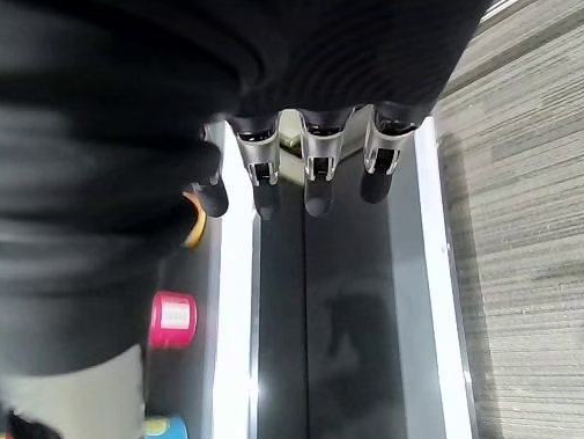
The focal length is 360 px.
> Which is the far one, the point at column 257, row 140 or the point at column 119, row 422?
A. the point at column 119, row 422 B. the point at column 257, row 140
B
> Where along the depth axis is the point at column 190, row 218, counting from the camera?
A. 12.9 cm B. 6.6 cm C. 3.4 cm D. 1.7 cm
B
> Taking 100 cm as the threshold, is the point at column 501, row 131 beyond it from the camera?
A. No B. Yes
A
> Work out whether the point at column 13, row 248 or the point at column 392, row 251 is the more distant one.
A. the point at column 13, row 248 B. the point at column 392, row 251
B
> In three-dimensional space, how far apart are the point at column 13, row 248 and the point at column 190, row 218?
A. 1.6 cm B. 2.6 cm C. 0.6 cm D. 1.0 cm
B
> Guess how far the point at column 538, row 386 is from the lens.
A. 58.4 cm B. 34.6 cm
A
